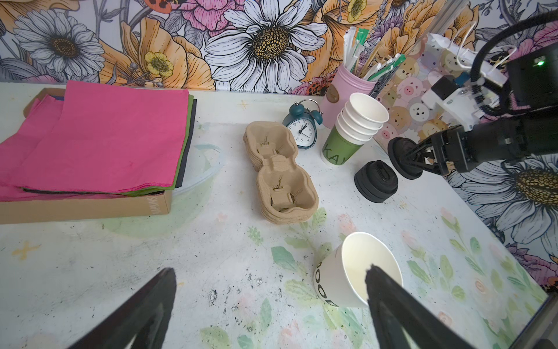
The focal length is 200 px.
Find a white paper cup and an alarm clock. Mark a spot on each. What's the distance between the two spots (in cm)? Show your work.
White paper cup: pixel (367, 110), depth ≈ 39.1 cm
Alarm clock: pixel (301, 120), depth ≈ 46.3 cm
Gap across the image ≈ 12.1 cm
Depth gap = 46.3 - 39.1 = 7.2 cm
Distance = √(gap across the image² + depth gap²) = √(12.1² + 7.2²) = 14.1 cm
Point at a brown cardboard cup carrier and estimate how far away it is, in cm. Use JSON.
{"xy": [287, 193], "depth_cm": 39.0}
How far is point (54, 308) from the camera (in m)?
0.23
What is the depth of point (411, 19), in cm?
62.7
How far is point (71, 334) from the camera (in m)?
0.22
